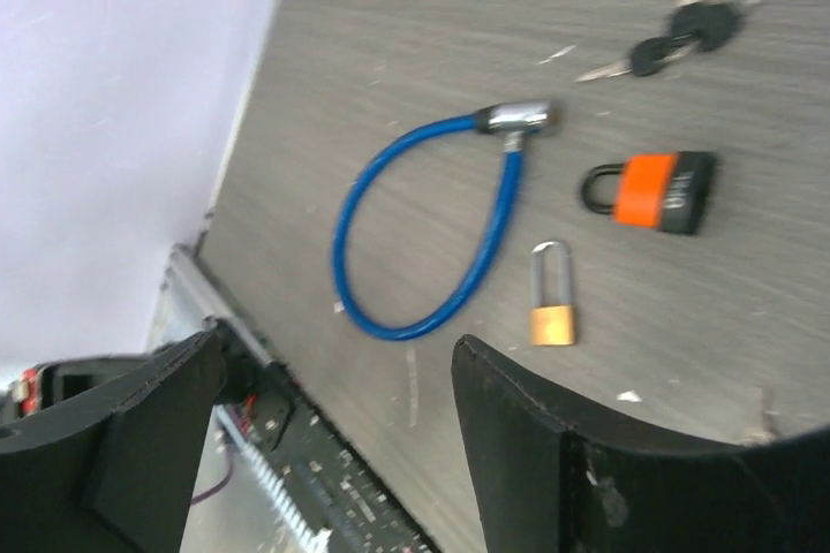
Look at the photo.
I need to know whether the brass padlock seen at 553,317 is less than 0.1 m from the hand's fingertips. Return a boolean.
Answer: false
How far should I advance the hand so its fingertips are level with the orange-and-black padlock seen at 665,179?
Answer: 0.141 m
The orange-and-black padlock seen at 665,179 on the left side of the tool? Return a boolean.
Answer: false
